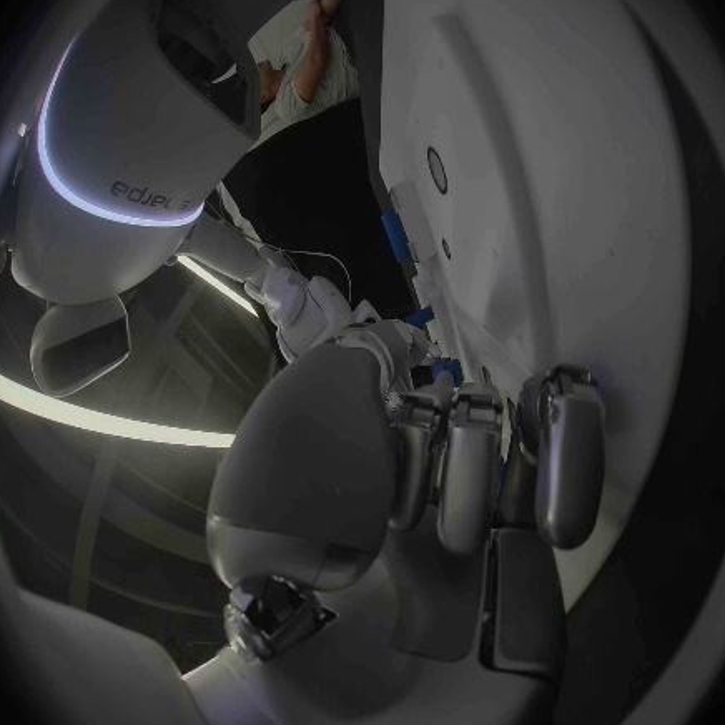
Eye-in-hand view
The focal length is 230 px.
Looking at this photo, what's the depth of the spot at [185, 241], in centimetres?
It's roughly 35.4 centimetres from the lens.
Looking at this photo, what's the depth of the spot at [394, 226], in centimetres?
It's roughly 23.7 centimetres from the lens.
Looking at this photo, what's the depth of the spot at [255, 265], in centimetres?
It's roughly 44.2 centimetres from the lens.
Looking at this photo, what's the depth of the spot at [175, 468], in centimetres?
It's roughly 192.2 centimetres from the lens.
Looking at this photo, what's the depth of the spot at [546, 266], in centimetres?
It's roughly 5.3 centimetres from the lens.
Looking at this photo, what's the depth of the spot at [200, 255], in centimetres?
It's roughly 38.5 centimetres from the lens.
